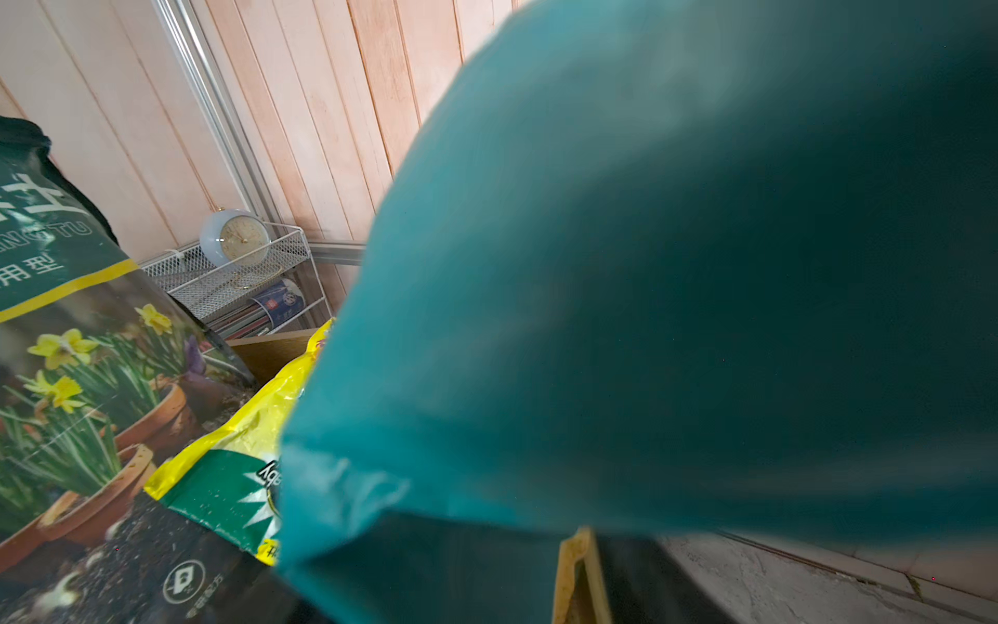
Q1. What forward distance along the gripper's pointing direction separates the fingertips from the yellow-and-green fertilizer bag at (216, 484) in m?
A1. 0.06

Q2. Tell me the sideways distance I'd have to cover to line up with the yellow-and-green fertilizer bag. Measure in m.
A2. 0.14 to the left

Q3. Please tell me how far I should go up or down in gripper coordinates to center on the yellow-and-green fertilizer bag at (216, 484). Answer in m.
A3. 0.07 down

